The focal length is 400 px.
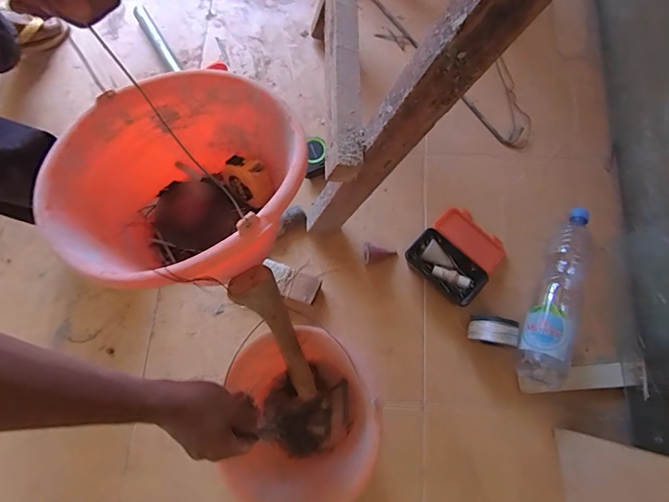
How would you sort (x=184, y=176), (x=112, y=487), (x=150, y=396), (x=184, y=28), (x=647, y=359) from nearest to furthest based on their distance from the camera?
(x=150, y=396), (x=184, y=176), (x=647, y=359), (x=112, y=487), (x=184, y=28)

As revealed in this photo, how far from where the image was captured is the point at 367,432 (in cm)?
55.4

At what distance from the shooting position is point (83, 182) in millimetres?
446

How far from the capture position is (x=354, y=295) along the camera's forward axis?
0.76 m

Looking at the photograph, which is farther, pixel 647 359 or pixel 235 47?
pixel 235 47

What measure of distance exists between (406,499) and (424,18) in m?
1.00

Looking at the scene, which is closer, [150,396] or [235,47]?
[150,396]

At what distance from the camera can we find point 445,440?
694 mm

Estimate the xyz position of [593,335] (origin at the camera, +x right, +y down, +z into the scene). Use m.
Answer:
(0.494, 0.161, 0.721)

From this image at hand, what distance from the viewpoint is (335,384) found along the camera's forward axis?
2.339 ft

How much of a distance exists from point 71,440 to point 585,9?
4.353 feet

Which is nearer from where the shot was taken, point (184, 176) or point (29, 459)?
point (184, 176)

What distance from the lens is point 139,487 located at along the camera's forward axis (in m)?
0.69

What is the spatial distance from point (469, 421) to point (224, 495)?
0.43 meters

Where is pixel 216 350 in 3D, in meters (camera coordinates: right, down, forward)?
(-0.212, 0.181, 0.762)

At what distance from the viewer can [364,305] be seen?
75.5cm

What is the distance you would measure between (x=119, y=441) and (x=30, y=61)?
0.82m

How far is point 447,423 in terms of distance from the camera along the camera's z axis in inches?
27.61

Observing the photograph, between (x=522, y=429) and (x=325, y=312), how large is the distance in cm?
40.3

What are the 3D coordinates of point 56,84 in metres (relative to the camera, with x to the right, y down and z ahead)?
(-0.595, -0.360, 0.938)

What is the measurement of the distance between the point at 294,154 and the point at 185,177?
0.20 m

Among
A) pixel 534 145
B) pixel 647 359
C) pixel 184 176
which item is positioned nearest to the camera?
pixel 184 176

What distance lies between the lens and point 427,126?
1.531 ft
